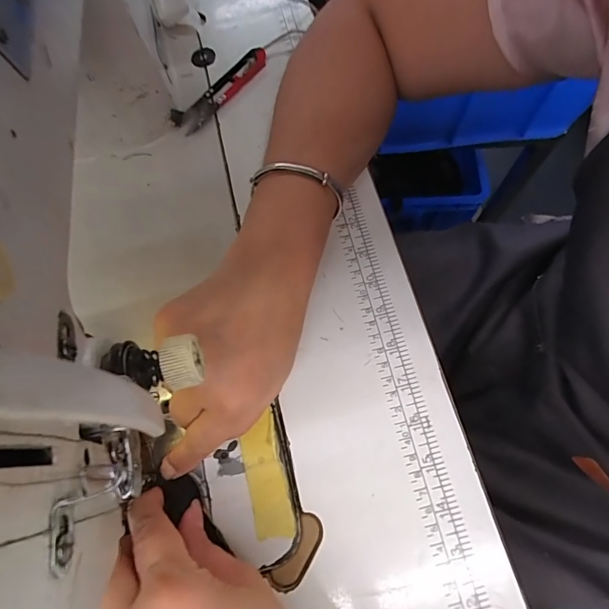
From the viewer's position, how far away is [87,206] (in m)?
0.32

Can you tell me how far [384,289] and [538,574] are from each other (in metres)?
0.32

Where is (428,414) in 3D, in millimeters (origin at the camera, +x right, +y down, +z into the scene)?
(80, 72, 259)

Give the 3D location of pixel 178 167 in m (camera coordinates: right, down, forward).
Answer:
(-0.105, -0.114, 0.332)

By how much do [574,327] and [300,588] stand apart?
0.25m

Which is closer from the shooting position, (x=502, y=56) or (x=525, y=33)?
(x=525, y=33)

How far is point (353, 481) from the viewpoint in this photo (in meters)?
0.25

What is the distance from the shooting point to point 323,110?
269 mm

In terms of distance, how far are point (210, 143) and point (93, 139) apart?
0.09 meters

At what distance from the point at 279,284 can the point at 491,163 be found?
0.71 meters

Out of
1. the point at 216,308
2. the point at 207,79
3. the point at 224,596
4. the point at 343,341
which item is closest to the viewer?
the point at 224,596

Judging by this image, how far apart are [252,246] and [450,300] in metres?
0.30

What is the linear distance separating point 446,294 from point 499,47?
25.8 centimetres

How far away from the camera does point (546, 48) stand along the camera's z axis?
0.744 ft

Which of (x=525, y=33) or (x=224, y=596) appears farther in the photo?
(x=525, y=33)

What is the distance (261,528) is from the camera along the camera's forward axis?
0.24 metres

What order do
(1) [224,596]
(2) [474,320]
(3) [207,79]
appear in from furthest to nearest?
(2) [474,320]
(3) [207,79]
(1) [224,596]

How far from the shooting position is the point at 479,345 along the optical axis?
1.420 feet

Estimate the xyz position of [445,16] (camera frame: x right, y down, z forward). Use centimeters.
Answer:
(9.2, -18.7, 25.9)

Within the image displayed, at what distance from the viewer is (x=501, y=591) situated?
226mm

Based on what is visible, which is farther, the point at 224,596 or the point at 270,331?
the point at 270,331

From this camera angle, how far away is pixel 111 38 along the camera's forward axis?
259 mm

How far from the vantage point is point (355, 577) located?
233 millimetres
